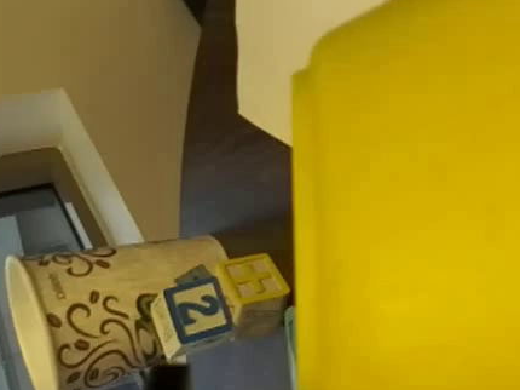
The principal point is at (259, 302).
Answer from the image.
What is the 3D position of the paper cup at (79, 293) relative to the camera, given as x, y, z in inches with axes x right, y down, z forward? (-3.7, -0.2, 18.0)
